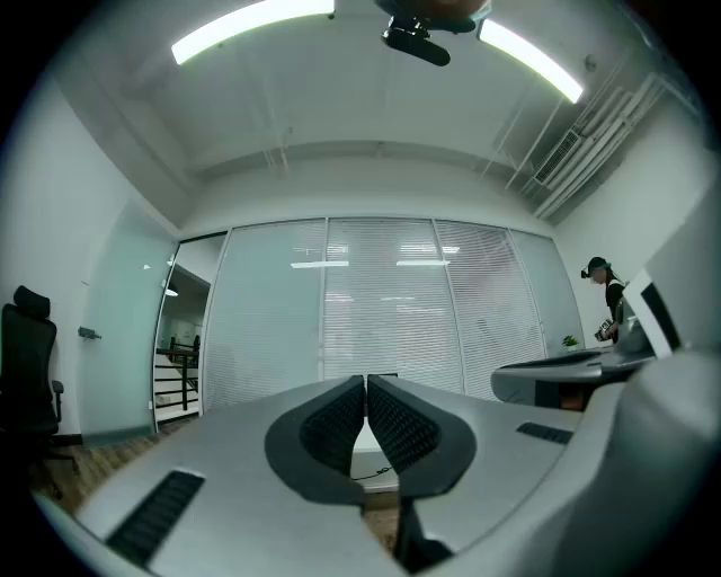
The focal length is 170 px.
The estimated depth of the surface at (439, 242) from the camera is 156 cm.
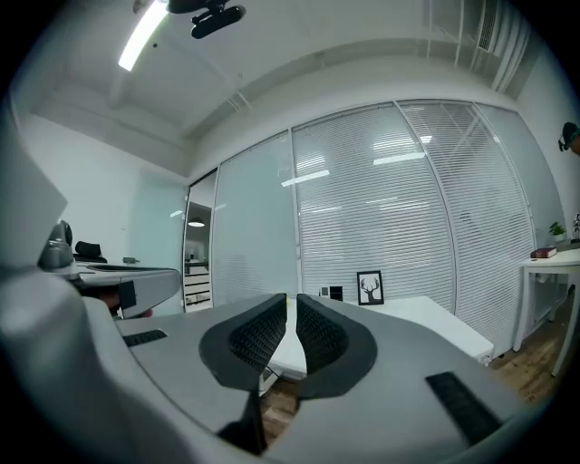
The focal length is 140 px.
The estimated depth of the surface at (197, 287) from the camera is 200 cm.
